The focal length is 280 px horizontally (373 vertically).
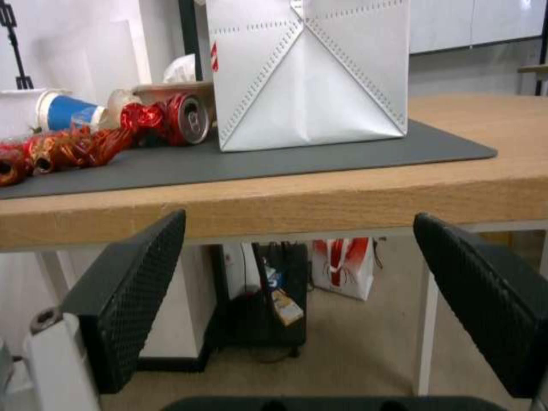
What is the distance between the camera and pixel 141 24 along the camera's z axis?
31.63 inches

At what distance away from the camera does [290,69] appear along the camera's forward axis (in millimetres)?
282

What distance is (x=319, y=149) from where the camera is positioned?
10.74 inches

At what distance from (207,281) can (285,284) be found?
1.297 ft

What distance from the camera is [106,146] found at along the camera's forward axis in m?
0.337

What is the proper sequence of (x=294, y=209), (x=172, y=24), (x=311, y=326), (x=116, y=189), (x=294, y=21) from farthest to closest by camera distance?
(x=311, y=326)
(x=172, y=24)
(x=294, y=21)
(x=116, y=189)
(x=294, y=209)

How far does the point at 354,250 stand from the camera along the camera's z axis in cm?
132.7

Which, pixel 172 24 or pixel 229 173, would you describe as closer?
pixel 229 173

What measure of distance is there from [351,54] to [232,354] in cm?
111.8

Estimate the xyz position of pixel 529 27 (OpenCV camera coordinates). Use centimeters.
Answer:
(203.7, -109.2, 218.3)

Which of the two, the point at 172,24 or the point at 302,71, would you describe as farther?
the point at 172,24

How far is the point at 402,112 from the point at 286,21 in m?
0.132

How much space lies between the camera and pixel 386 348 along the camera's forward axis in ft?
3.713

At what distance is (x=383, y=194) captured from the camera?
0.171 meters

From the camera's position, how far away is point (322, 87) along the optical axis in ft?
0.919

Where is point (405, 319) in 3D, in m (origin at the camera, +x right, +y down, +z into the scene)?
(0.599, 0.378, 1.260)

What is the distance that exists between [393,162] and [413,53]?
258.3 cm

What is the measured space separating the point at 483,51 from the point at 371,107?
3.091 m

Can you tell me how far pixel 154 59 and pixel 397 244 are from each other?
63.09 inches

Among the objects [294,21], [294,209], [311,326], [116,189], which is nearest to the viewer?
[294,209]

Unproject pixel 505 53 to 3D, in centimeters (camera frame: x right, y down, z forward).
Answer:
(212.8, -107.6, 250.9)

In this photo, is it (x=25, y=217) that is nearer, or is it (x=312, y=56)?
(x=25, y=217)

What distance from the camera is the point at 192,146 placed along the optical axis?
392 mm
